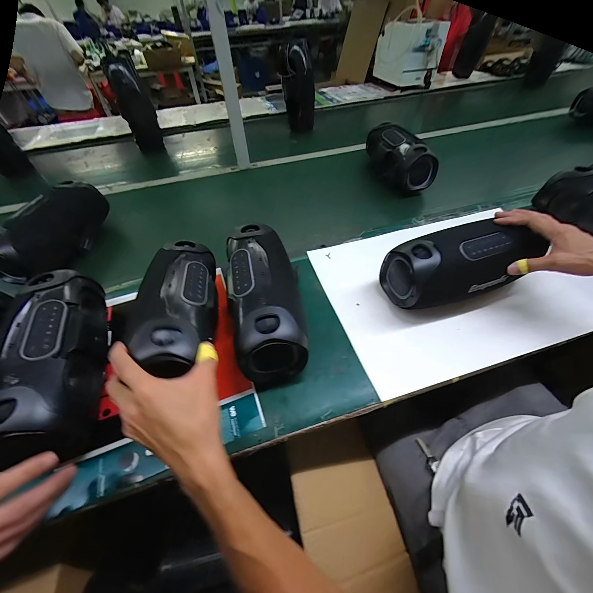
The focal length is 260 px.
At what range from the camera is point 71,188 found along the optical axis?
26.95 inches

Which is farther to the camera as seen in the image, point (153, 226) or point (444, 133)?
point (444, 133)

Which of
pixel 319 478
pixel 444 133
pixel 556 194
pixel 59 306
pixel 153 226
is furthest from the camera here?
pixel 444 133

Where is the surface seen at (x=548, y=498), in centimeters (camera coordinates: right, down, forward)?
(19.6, 15.6, 20.3)

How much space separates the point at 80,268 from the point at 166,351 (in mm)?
681

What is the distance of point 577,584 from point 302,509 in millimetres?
387

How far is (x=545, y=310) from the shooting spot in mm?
507

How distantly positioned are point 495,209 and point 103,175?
1362 millimetres

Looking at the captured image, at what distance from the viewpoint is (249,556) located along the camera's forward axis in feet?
0.79

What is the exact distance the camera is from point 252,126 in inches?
49.24

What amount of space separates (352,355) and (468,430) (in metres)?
0.28

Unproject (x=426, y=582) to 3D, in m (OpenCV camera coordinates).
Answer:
(0.218, 0.477, 0.437)

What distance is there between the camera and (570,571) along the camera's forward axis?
155mm

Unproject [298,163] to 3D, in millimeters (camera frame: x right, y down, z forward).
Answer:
(7, -487, 960)

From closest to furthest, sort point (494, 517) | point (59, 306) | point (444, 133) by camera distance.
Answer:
point (494, 517)
point (59, 306)
point (444, 133)

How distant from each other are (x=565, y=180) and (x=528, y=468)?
67.8 centimetres

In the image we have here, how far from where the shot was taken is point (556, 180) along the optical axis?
24.15 inches

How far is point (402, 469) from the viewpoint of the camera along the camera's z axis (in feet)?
1.64

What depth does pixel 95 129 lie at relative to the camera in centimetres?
142.0

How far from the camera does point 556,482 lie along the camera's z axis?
8.29 inches

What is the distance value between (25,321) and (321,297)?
0.47 metres

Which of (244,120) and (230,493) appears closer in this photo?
(230,493)

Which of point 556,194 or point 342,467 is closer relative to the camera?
point 342,467
